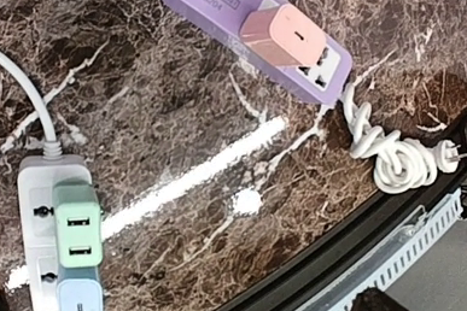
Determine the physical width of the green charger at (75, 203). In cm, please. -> 2.5 centimetres
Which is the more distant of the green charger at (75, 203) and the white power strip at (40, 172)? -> the white power strip
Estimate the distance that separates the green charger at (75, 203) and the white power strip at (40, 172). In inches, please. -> 1.9 inches
